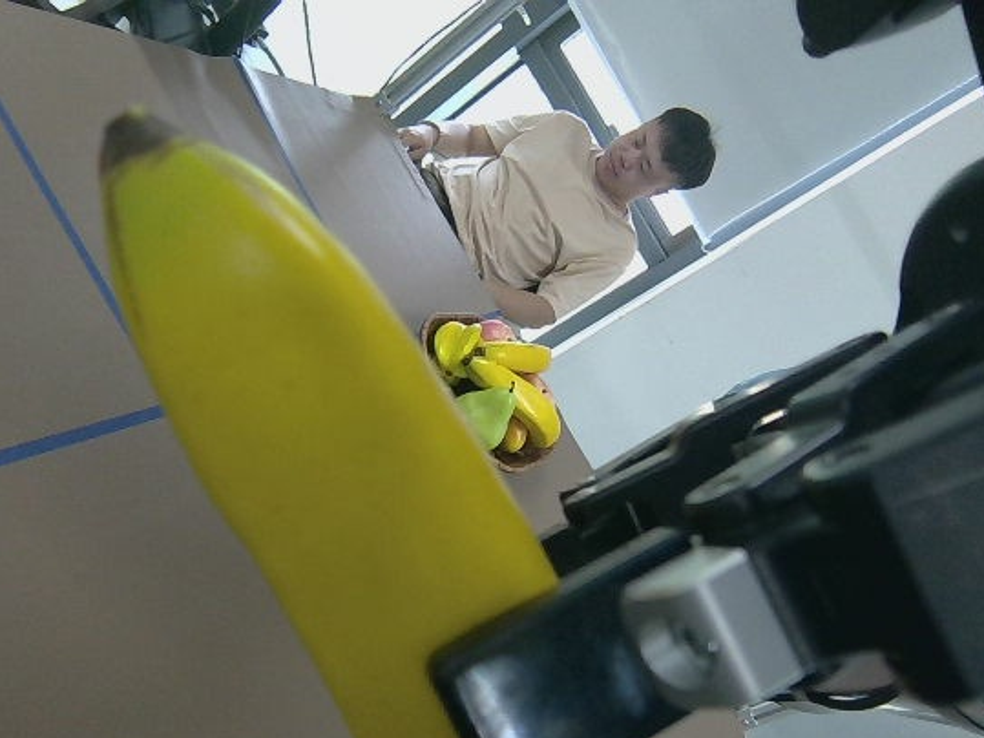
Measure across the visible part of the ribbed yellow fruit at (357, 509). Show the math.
Actual span ≈ 3.7 cm
Opposite edges: (257, 563), (478, 446)
Apparent span = √((478 - 257)² + (563 - 446)²) = 250 px
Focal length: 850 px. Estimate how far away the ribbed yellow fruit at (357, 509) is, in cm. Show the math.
Depth = focal length · actual span / apparent span = 850 · 3.7 / 250 = 12.6 cm
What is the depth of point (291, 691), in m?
0.638
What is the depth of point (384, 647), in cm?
12.3
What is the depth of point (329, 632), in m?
0.125
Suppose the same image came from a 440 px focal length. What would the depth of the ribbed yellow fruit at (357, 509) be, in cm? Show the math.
Depth = focal length · actual span / apparent span = 440 · 3.7 / 250 = 6.5 cm
